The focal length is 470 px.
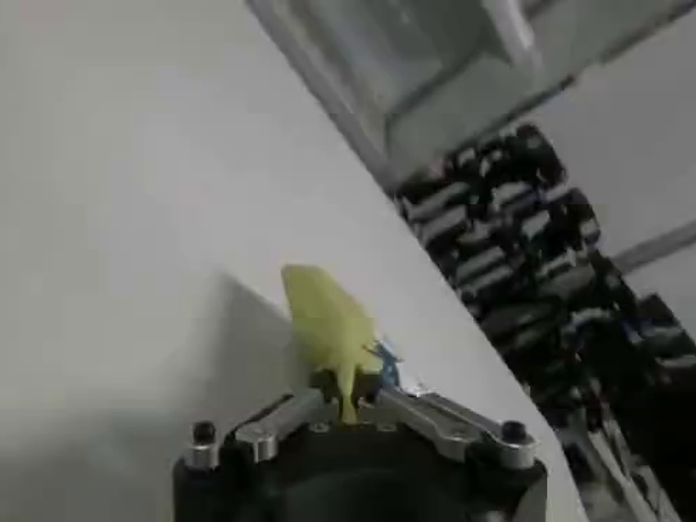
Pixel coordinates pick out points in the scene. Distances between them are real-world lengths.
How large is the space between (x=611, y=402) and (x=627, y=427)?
121mm

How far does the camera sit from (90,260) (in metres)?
0.19

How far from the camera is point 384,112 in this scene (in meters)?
1.34

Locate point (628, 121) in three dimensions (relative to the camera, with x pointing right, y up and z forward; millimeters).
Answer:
(931, 465, 1622)

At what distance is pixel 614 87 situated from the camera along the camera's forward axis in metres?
1.56

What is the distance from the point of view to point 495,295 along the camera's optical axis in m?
1.55

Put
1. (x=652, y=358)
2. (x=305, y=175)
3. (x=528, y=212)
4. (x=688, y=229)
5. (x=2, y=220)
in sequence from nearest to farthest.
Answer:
(x=2, y=220), (x=305, y=175), (x=528, y=212), (x=652, y=358), (x=688, y=229)

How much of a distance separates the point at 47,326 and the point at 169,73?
0.722 ft

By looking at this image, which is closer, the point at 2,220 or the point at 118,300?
the point at 2,220

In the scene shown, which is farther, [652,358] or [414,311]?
[652,358]

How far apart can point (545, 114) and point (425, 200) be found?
604 mm

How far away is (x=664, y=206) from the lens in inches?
70.92

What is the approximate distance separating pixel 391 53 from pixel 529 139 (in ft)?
1.43

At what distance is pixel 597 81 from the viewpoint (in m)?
1.55

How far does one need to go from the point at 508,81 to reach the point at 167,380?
1023 millimetres

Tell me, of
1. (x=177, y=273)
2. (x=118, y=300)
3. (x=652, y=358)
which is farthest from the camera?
(x=652, y=358)

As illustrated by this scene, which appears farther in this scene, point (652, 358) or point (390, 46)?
point (652, 358)

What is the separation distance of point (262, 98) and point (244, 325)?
26.4cm

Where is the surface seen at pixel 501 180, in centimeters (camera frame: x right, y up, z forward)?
(38.5, 20.3, 121.6)

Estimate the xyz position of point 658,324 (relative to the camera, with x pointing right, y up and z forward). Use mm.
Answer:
(1197, -245, 1881)

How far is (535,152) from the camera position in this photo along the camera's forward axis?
1.19 metres

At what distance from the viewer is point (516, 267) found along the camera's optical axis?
1.49 meters

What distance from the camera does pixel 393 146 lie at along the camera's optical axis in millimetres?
1126
